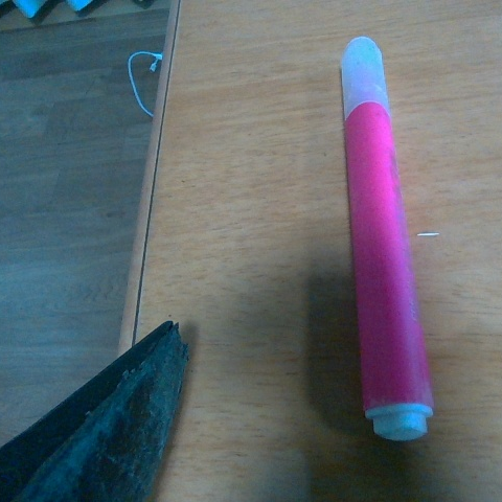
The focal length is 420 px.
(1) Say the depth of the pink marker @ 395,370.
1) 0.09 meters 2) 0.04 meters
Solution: 1) 0.09 meters
